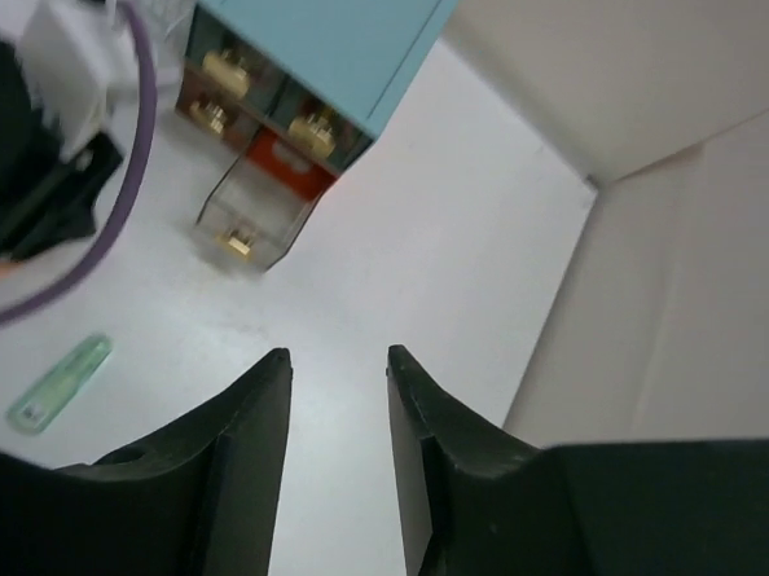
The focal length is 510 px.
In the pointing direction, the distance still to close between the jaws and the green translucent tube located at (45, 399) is 10.5cm.
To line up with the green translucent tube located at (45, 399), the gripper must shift left.
